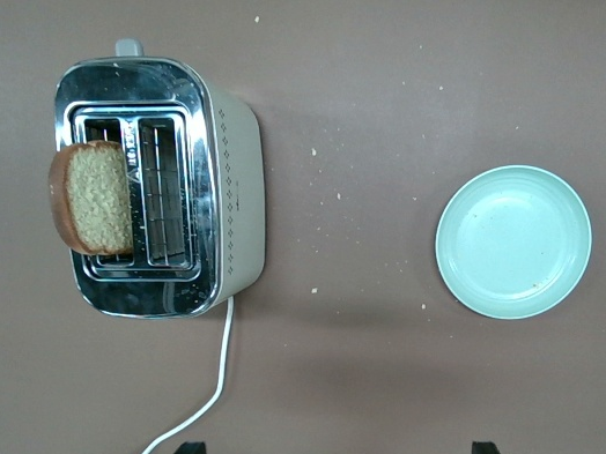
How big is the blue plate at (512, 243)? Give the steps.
Physical size: about 19.8 cm
Opposite edges: (436, 242), (591, 242)
Apparent size = 591 - 436 = 155 px
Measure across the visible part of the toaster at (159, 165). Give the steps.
Physical size: about 24.5 cm
Opposite edges: (150, 57), (173, 317)
Apparent size = sqrt((173 - 150)^2 + (317 - 57)^2) = 261 px
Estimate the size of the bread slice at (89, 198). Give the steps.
Physical size: about 10.1 cm
Opposite edges: (85, 143), (95, 254)
Apparent size = sqrt((95 - 85)^2 + (254 - 143)^2) = 111 px
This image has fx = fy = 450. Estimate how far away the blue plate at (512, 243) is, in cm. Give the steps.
Depth = focal length * physical size / apparent size = 450 * 19.8 / 155 = 57.5 cm
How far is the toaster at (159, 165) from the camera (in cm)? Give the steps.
Depth = focal length * physical size / apparent size = 450 * 24.5 / 261 = 42.2 cm
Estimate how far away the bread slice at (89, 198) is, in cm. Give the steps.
Depth = focal length * physical size / apparent size = 450 * 10.1 / 111 = 40.9 cm
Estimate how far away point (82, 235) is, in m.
0.399
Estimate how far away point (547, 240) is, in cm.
58.8
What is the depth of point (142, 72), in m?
0.405
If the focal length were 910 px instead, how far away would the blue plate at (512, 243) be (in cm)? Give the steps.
Depth = focal length * physical size / apparent size = 910 * 19.8 / 155 = 116.2 cm
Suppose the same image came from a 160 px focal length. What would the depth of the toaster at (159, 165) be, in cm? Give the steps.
Depth = focal length * physical size / apparent size = 160 * 24.5 / 261 = 15.0 cm
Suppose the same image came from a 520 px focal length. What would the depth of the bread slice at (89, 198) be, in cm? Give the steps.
Depth = focal length * physical size / apparent size = 520 * 10.1 / 111 = 47.3 cm
